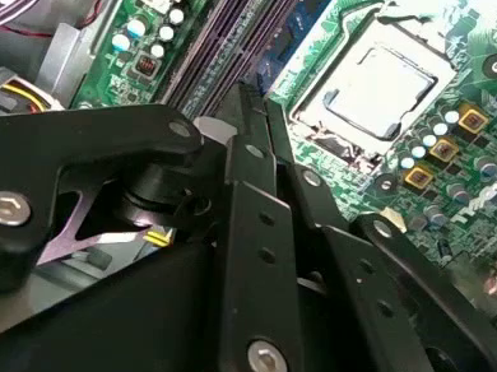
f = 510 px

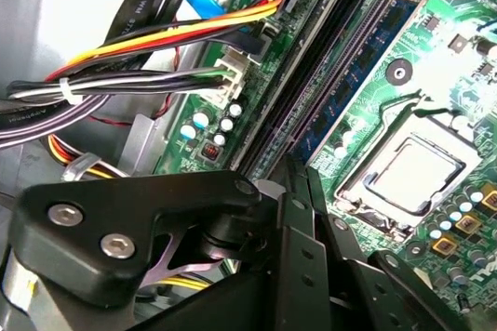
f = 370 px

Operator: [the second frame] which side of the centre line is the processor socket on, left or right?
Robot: Right
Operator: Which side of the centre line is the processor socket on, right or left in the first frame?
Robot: Right
